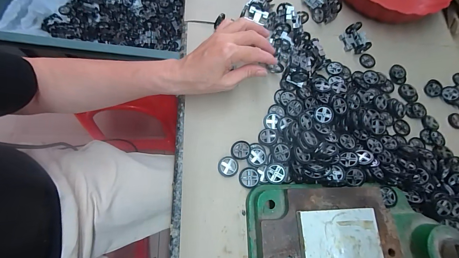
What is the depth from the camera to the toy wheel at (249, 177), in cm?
32.5
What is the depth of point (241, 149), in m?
0.33
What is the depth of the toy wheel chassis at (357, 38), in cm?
42.3
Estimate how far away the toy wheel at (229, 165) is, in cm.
32.8
